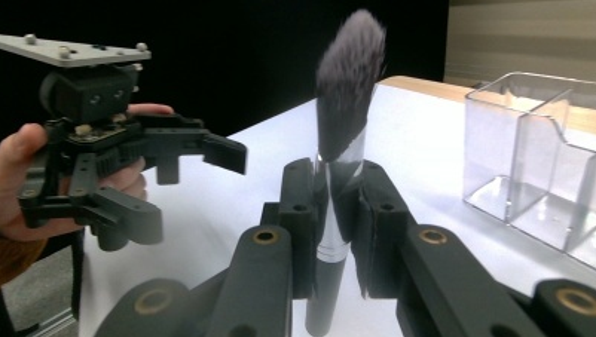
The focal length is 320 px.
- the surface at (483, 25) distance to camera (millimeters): 1385
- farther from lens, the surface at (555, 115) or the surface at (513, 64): surface at (513, 64)
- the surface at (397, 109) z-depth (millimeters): 470
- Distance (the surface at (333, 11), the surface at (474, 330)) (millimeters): 1042
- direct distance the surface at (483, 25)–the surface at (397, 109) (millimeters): 1252
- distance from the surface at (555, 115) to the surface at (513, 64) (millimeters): 1422
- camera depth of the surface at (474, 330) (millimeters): 46
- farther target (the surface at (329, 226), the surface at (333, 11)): surface at (333, 11)
